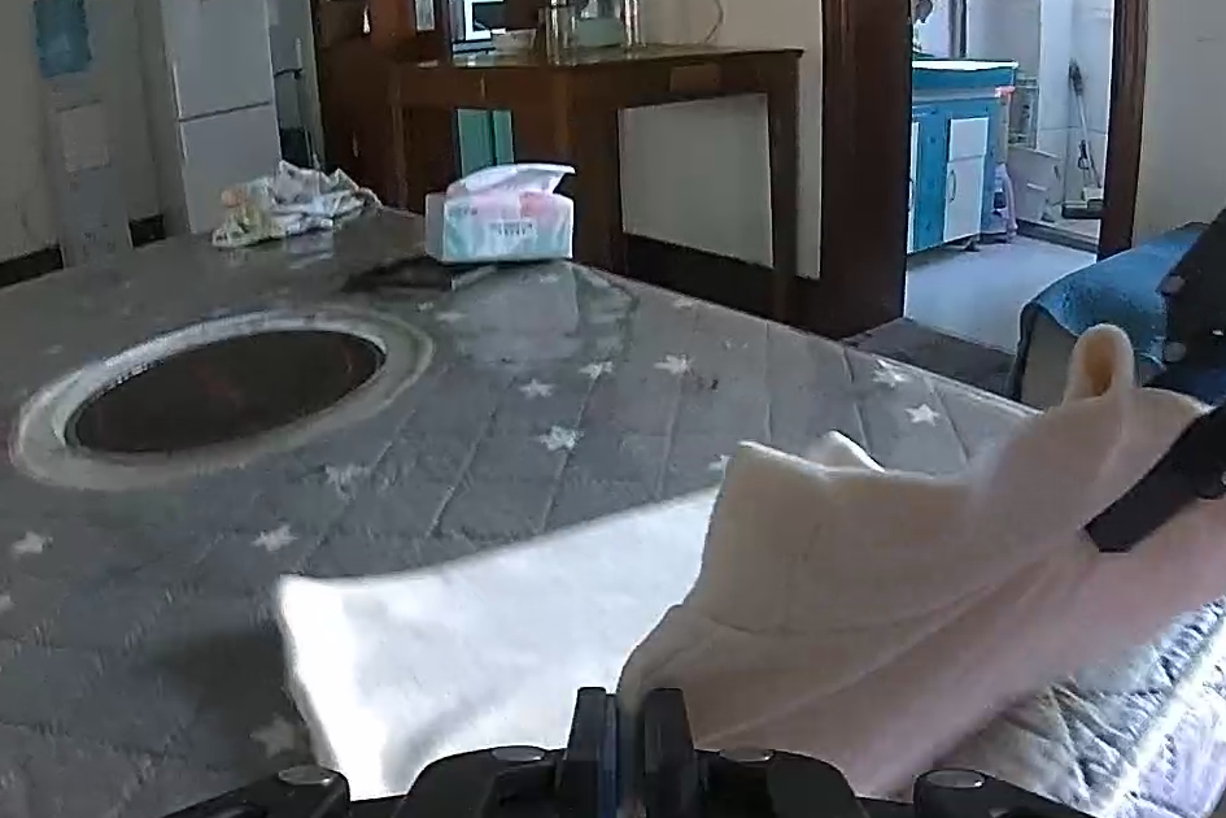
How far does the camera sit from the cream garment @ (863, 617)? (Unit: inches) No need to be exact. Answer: 7 inches.
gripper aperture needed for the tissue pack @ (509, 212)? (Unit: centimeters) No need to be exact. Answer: 9 centimeters.
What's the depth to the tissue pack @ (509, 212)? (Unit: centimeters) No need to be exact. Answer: 81 centimeters.
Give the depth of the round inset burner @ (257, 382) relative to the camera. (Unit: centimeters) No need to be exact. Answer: 65 centimeters.
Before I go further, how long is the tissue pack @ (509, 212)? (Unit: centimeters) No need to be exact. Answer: 13 centimeters.
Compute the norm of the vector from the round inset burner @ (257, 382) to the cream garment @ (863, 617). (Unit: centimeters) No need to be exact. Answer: 57 centimeters.
